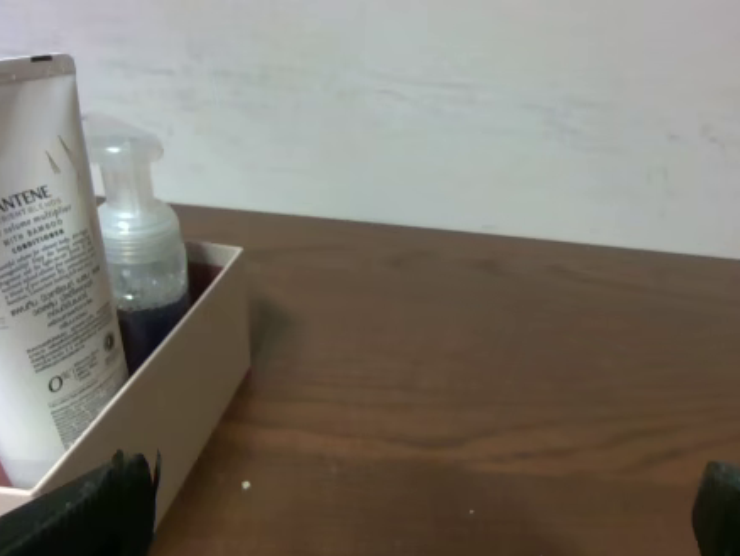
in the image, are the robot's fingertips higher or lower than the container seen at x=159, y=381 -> lower
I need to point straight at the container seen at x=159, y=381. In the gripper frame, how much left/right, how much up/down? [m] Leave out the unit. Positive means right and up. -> [-0.121, -0.066]
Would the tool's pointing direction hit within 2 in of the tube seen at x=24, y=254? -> no
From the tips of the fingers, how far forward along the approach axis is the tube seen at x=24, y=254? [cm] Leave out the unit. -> 9.8
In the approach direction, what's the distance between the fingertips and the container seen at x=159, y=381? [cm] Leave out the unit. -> 14.0
